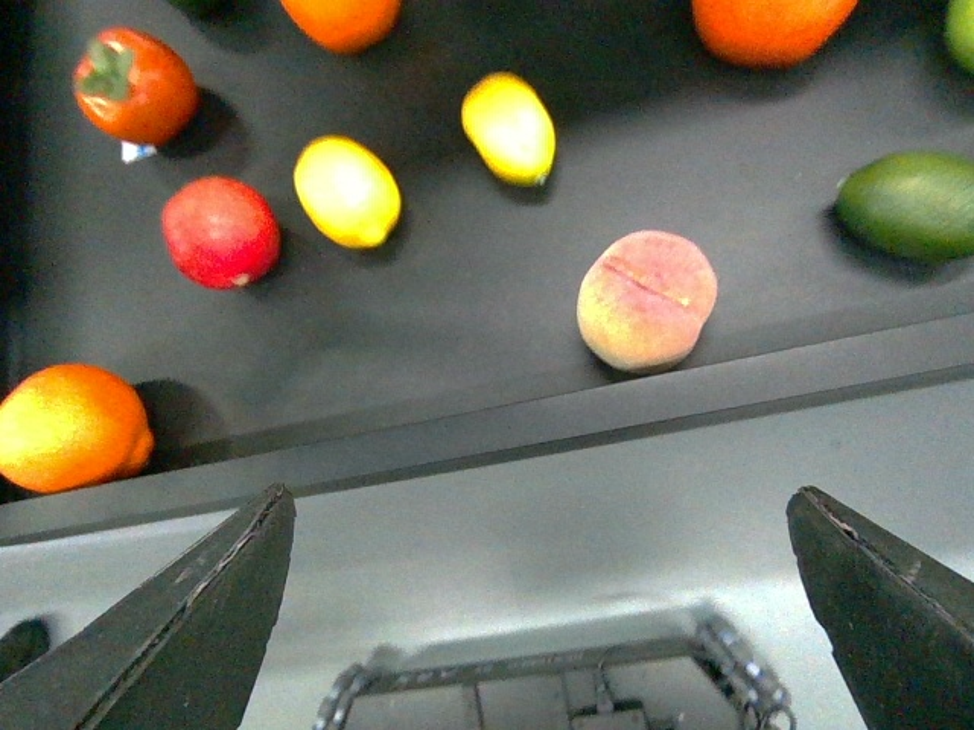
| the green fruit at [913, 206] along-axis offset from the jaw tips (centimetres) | 26 |
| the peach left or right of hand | right |
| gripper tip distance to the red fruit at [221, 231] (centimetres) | 38 |
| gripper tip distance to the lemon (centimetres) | 35 |
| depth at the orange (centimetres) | 41 |
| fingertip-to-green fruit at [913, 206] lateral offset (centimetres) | right 23 |
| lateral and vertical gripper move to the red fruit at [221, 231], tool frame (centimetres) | left 19 and down 5 |
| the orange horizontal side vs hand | left |
